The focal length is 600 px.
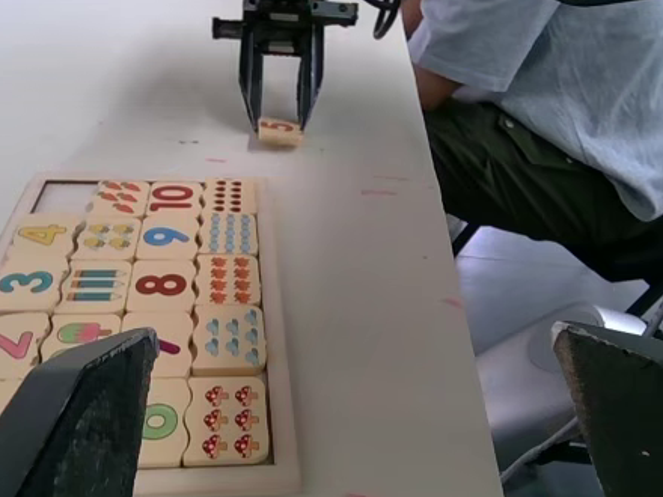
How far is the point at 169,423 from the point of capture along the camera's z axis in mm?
194

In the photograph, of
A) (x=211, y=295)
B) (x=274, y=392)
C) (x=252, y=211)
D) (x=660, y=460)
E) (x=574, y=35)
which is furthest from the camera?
(x=574, y=35)

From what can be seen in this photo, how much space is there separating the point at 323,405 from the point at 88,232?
0.474 ft

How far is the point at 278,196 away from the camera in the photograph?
33.4 cm

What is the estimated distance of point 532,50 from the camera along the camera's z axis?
0.859m

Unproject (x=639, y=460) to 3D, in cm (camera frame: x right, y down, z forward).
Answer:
(4.2, 2.9, 8.0)

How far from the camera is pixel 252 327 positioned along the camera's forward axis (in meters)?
0.238

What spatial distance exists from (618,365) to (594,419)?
1.1 centimetres

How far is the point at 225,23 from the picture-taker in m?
0.397

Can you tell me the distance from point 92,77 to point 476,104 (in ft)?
1.998

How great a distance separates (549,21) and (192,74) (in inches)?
22.47

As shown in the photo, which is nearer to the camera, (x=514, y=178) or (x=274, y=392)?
(x=274, y=392)

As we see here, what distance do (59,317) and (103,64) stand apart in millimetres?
299

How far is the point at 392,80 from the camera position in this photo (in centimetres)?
49.9

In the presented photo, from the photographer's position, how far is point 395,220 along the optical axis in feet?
1.076

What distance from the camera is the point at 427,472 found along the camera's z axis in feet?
0.652

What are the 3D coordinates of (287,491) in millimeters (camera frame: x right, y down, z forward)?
(-14, 77, 184)

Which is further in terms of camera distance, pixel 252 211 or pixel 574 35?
pixel 574 35

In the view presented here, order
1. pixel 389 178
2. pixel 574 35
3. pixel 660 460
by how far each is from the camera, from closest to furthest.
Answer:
pixel 660 460 < pixel 389 178 < pixel 574 35

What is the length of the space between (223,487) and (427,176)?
24.4 cm

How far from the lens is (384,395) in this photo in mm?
224

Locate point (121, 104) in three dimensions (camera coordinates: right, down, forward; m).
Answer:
(-0.145, -0.099, 0.409)

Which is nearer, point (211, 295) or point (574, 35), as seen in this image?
point (211, 295)
